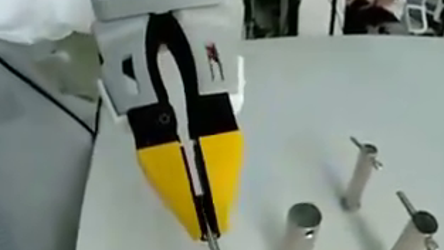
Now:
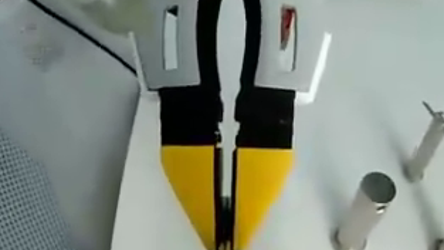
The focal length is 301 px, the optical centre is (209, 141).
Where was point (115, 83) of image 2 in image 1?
[69, 138]
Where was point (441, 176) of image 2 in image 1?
[376, 203]
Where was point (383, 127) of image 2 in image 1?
[319, 165]
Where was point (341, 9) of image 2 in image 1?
[275, 59]
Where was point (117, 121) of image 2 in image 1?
[72, 174]
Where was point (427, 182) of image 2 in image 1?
[364, 210]
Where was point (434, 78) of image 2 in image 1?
[370, 116]
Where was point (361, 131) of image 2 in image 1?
[297, 172]
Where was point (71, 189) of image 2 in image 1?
[32, 236]
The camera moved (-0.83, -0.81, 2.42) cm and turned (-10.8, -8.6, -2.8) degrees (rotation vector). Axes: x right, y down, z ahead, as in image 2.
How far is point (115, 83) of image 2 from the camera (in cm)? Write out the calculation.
Same point in image 1: (69, 138)
Lens distortion: too large to triangulate
Depth by eye: about 30.3 cm
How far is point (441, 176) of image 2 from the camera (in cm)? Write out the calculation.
Same point in image 1: (376, 203)
Lens distortion: too large to triangulate
Depth by eye: about 19.4 cm
